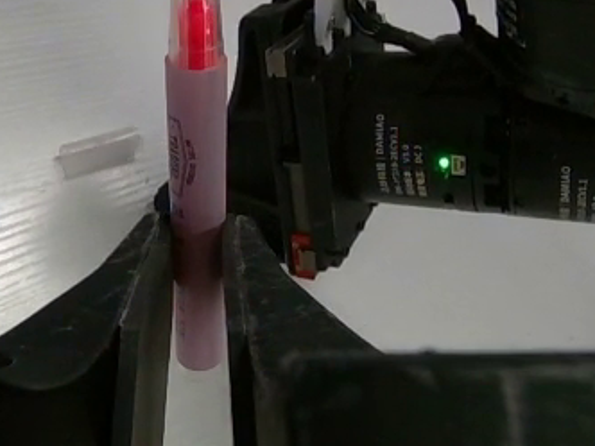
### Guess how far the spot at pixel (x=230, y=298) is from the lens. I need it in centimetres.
Roughly 9.8 centimetres.

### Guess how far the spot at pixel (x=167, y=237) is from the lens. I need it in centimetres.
Roughly 13.0 centimetres.

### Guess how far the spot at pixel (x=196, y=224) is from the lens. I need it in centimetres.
Roughly 14.0 centimetres.

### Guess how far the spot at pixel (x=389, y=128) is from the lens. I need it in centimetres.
Roughly 23.6 centimetres.

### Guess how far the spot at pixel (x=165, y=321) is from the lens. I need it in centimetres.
Roughly 12.2 centimetres.

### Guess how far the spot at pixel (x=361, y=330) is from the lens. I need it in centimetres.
Roughly 35.8 centimetres.

